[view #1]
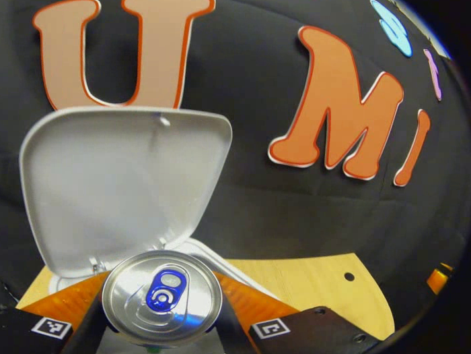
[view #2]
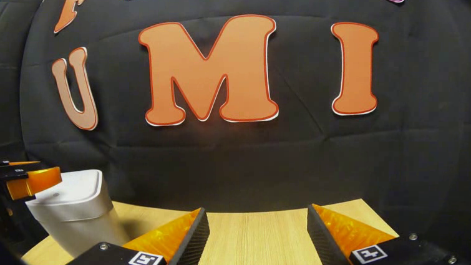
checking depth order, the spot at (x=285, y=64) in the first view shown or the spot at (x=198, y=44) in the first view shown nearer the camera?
the spot at (x=198, y=44) in the first view shown
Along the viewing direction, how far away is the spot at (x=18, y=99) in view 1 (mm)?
225 mm
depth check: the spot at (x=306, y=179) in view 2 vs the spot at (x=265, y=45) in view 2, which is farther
the spot at (x=306, y=179) in view 2
